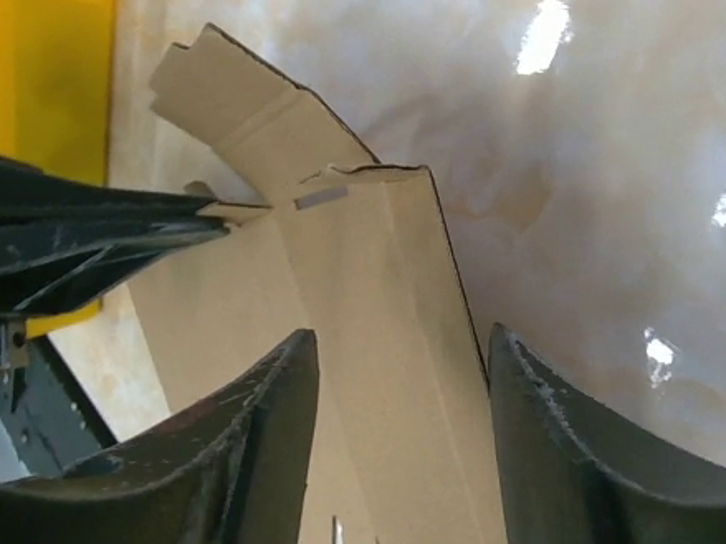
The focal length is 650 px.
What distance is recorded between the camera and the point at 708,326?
5.89 inches

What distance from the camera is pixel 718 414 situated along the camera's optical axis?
0.151 m

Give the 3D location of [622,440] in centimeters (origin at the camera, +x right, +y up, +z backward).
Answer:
(3.4, -2.2, -8.4)

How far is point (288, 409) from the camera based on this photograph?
0.372ft

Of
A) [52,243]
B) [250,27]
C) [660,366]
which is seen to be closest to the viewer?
[660,366]

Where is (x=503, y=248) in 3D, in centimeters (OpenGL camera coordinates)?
(4.2, 0.7, -18.8)

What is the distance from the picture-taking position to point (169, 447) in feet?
0.276

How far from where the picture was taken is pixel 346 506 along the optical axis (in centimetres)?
25.3

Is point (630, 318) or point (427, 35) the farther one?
point (427, 35)

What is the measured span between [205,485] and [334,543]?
0.717 ft

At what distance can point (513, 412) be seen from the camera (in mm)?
116

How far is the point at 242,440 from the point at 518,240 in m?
0.118

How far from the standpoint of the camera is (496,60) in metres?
0.179

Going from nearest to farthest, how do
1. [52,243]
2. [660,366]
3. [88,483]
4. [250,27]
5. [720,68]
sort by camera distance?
[88,483] < [720,68] < [660,366] < [52,243] < [250,27]

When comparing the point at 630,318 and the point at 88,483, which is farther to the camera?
the point at 630,318

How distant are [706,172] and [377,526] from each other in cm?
16.7

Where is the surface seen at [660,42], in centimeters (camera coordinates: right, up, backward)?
(7.1, 5.5, -14.6)

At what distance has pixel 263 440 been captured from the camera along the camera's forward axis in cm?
9.5

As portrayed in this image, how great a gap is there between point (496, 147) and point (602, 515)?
5.34 inches

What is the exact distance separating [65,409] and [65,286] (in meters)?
0.255

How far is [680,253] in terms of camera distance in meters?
0.151

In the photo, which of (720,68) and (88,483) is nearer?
(88,483)

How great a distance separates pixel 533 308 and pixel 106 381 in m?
0.314
